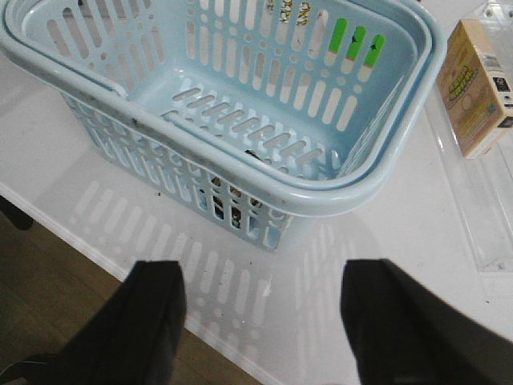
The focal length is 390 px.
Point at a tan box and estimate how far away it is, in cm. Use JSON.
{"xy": [478, 88], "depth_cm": 45.7}
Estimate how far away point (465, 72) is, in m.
0.481
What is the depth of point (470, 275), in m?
0.415
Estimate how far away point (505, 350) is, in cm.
7.0
